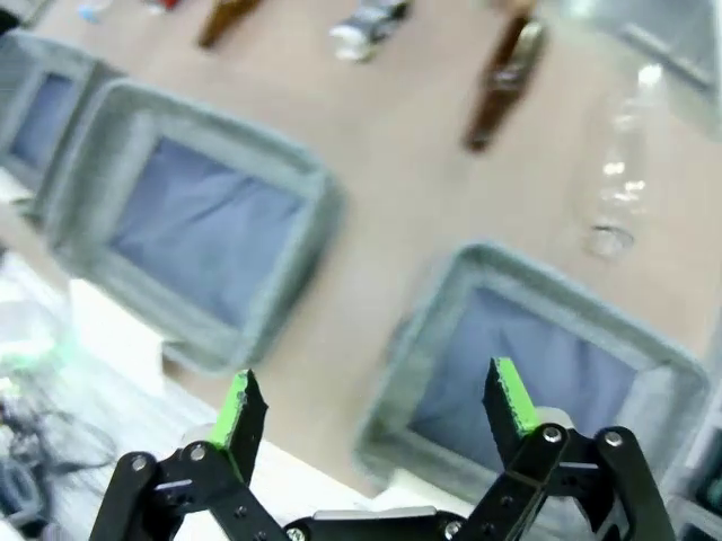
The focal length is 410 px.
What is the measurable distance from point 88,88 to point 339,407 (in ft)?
1.89

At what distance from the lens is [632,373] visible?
36.8cm

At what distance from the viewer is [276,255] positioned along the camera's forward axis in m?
0.42

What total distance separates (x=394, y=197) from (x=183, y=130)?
27.0 centimetres

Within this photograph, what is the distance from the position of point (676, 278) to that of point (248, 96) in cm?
55.0

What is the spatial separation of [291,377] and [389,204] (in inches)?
8.10

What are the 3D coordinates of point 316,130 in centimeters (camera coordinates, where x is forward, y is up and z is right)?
(43.7, 16.7, -5.6)

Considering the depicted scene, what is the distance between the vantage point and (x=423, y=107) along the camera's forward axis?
17.01 inches

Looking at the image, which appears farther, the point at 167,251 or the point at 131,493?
the point at 167,251

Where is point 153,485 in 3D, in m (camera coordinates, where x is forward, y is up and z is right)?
(0.080, -0.050, -0.051)

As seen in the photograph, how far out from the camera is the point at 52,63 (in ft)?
1.45

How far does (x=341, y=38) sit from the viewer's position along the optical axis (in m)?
0.45

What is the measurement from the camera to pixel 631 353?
0.36 meters

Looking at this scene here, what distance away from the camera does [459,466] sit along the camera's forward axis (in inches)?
14.65

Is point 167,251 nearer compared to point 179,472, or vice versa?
point 179,472

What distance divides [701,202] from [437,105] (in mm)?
355

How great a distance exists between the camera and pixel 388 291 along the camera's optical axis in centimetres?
41.0

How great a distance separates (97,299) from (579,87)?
2.026 feet

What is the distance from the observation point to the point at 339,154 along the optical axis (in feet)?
1.42

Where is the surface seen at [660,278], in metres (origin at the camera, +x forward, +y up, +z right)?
(0.379, -0.001, 0.331)

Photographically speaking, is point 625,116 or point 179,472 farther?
point 625,116
